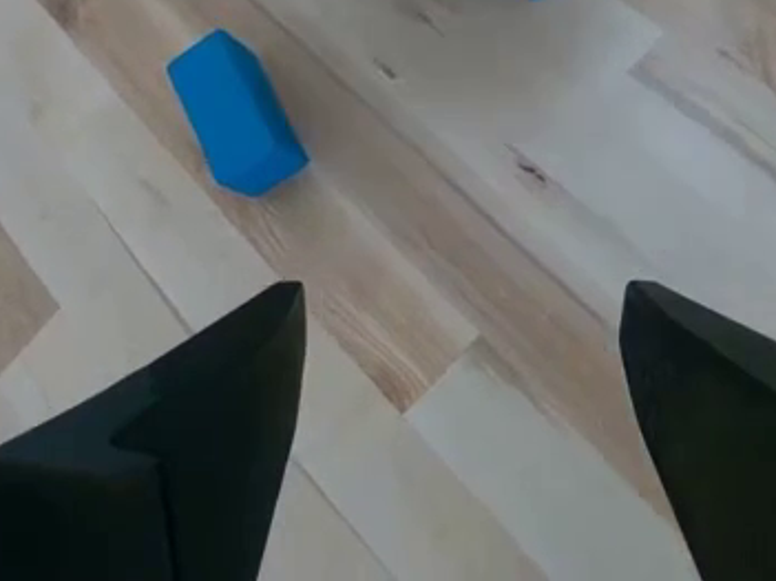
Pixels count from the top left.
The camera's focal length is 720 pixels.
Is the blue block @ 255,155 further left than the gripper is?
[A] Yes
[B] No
A
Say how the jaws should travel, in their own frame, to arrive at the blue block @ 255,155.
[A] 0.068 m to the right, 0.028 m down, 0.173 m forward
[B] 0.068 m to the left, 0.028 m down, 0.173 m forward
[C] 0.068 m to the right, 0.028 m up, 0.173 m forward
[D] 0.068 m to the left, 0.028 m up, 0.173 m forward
B
